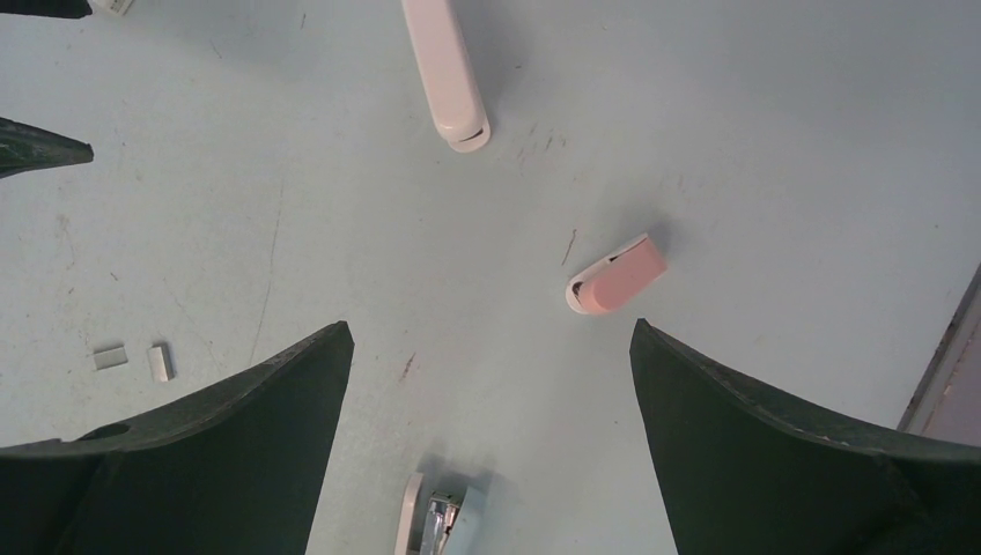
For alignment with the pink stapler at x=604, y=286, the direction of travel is right.
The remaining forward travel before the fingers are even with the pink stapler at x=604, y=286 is 3.7 inches.
